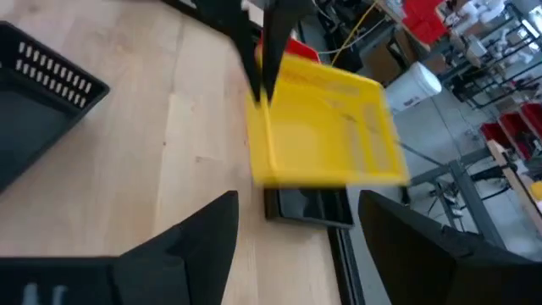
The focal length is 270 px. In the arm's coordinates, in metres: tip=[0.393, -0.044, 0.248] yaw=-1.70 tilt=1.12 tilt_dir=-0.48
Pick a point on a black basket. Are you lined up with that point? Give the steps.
Black basket: pixel (52, 92)
Where the gripper would land if lowered vertically: (138, 295)
Gap right in the image ~ -0.151 m
Gap up in the image ~ 0.187 m
Image right, in the arm's axes = (cos(yaw), sin(yaw)) = (cos(-1.70), sin(-1.70)) = (-0.129, -0.992)
Image up, in the arm's axes = (-sin(yaw), cos(yaw)) = (0.992, -0.129)
Move = gap right * image right + gap up * image up = -0.151 * (-0.129, -0.992) + 0.187 * (0.992, -0.129) = (0.205, 0.126) m
Goal = tip + move = (0.393, -0.044) + (0.205, 0.126) = (0.598, 0.082) m
Distance to move = sqrt(0.205**2 + 0.126**2) = 0.241 m
Lined up (within 0.02 m)? 0.241 >= 0.02, so no
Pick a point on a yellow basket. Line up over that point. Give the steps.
Yellow basket: pixel (323, 135)
Where the gripper would land if lowered vertically: (138, 295)
Gap right in the image ~ 0.112 m
Gap up in the image ~ 0.147 m
Image right, in the arm's axes = (cos(yaw), sin(yaw)) = (cos(-1.70), sin(-1.70)) = (-0.129, -0.992)
Image up, in the arm's axes = (-sin(yaw), cos(yaw)) = (0.992, -0.129)
Move = gap right * image right + gap up * image up = 0.112 * (-0.129, -0.992) + 0.147 * (0.992, -0.129) = (0.131, -0.130) m
Goal = tip + move = (0.393, -0.044) + (0.131, -0.130) = (0.524, -0.174) m
Distance to move = sqrt(0.131**2 + (-0.130)**2) = 0.185 m
Already lined up (within 0.02 m)? 0.185 >= 0.02, so no
